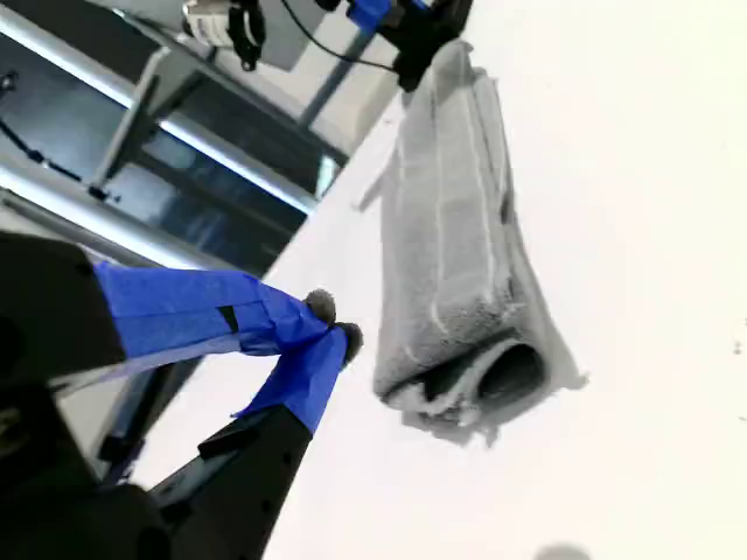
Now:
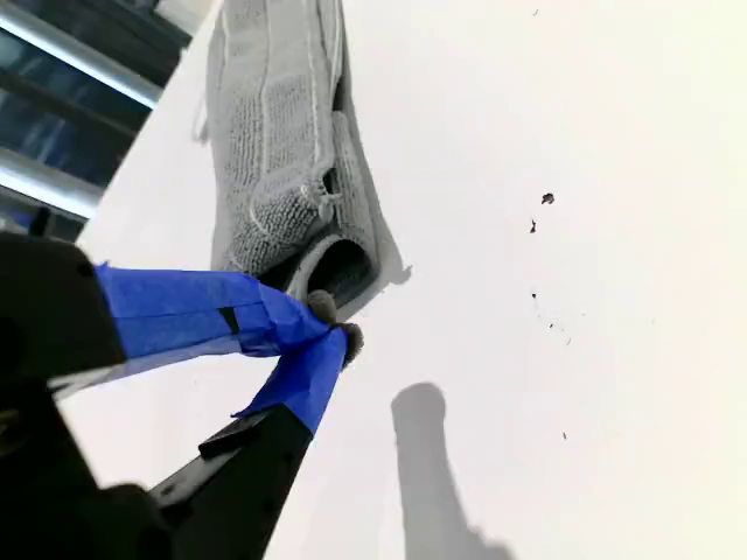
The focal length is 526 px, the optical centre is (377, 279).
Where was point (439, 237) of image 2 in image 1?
[619, 348]
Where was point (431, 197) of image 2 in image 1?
[608, 309]
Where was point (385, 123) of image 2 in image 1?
[553, 237]
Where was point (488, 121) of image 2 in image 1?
[669, 243]
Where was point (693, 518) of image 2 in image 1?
out of view
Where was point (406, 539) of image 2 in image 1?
out of view
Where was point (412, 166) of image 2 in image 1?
[585, 278]
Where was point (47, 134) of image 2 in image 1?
[206, 226]
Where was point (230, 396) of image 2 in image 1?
[388, 483]
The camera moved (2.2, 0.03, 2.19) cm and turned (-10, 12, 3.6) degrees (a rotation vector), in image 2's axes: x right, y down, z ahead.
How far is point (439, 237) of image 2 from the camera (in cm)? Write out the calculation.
In image 1: (619, 348)
Lens distortion: small
Corrected for the turn = (619, 348) rotated by (10, -12, -3.6) degrees = (495, 243)
Shift in x = 495 - 439 = 56 px
Pixels from centre = 495 - 377 = 118 px
Depth = (focal length * move right - pixels from centre * move ahead) / shift = (526 * 2.2 - 118 * 2.19) / 56 = (1157.2 - 258.42) / 56 = 898.78 / 56 = 16.0 cm
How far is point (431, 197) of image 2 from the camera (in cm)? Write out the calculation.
In image 1: (608, 309)
Lens distortion: small
Corrected for the turn = (608, 309) rotated by (10, -12, -3.6) degrees = (486, 207)
Shift in x = 486 - 431 = 55 px
Pixels from centre = 486 - 377 = 109 px
Depth = (focal length * move right - pixels from centre * move ahead) / shift = (526 * 2.2 - 109 * 2.19) / 55 = (1157.2 - 238.71) / 55 = 918.49 / 55 = 16.7 cm
